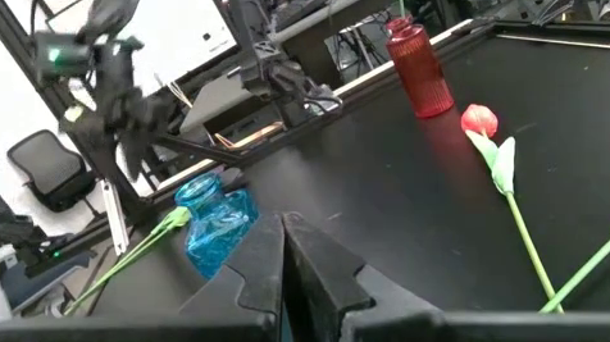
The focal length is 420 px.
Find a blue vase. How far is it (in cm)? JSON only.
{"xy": [223, 213], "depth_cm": 38.3}
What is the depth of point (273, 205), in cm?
57.0
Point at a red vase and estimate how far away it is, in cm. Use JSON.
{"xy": [417, 65], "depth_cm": 54.1}
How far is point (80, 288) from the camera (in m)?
0.657
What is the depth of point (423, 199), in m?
0.411
